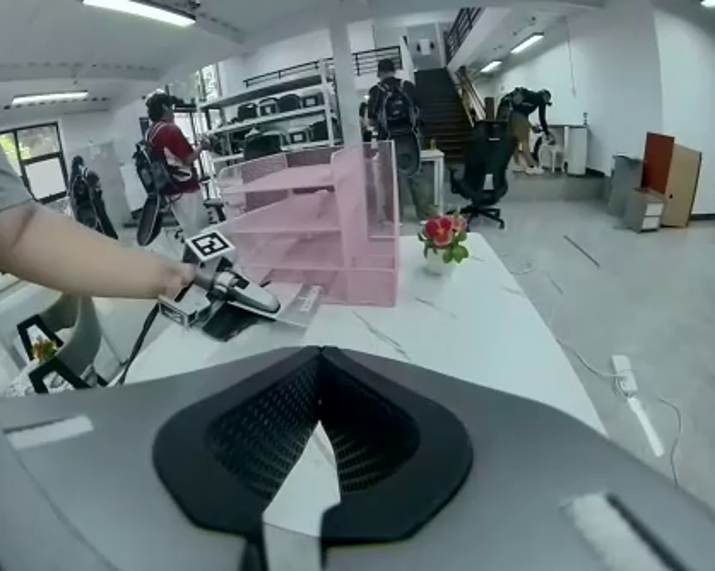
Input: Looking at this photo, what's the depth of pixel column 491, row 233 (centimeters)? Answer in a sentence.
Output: Measured from the camera, pixel column 491, row 233 is 252.7 centimeters away.
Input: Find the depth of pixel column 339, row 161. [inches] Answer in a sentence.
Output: Along the camera's viewing axis, pixel column 339, row 161 is 16.0 inches out.
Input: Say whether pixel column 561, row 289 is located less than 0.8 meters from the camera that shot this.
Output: no
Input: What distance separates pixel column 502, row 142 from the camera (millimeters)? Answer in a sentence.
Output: The range from the camera to pixel column 502, row 142 is 1929 millimeters.
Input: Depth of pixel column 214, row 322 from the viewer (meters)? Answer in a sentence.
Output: Looking through the camera, pixel column 214, row 322 is about 0.381 meters away.
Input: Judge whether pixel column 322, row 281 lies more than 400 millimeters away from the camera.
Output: yes
